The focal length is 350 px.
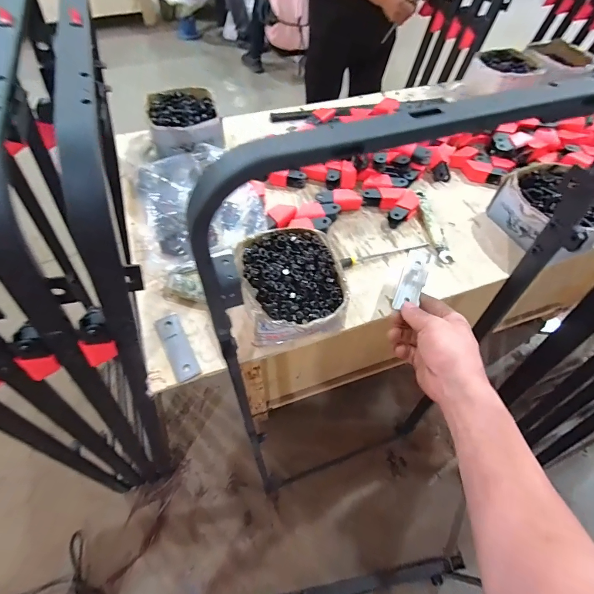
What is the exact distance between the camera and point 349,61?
1.34 meters

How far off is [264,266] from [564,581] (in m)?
0.40

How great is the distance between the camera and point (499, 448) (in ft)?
1.09

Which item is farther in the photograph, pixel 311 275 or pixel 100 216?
pixel 311 275

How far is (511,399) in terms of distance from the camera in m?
1.04

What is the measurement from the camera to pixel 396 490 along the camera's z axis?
1.09 m

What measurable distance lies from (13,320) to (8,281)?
0.234 ft

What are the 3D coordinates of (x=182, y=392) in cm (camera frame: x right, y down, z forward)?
(-38.5, 32.1, 118.0)

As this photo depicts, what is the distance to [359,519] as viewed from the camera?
1.03 metres

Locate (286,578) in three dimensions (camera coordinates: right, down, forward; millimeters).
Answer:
(-29, 727, 928)

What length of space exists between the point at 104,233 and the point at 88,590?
109.6 centimetres

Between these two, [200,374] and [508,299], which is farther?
[508,299]

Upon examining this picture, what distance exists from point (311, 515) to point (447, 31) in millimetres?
1427

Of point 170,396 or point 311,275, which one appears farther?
point 170,396

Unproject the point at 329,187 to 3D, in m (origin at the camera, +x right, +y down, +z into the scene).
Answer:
(0.065, -0.223, 0.705)

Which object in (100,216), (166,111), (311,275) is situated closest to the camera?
(100,216)

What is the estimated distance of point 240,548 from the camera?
1.00 m

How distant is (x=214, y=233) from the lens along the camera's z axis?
58.5 cm

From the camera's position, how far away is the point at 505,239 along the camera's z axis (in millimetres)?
640

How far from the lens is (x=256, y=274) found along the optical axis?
0.46 meters

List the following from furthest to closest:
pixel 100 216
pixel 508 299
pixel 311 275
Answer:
pixel 508 299 → pixel 311 275 → pixel 100 216

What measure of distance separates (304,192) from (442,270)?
0.962ft

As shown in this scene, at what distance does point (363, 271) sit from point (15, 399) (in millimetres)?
572
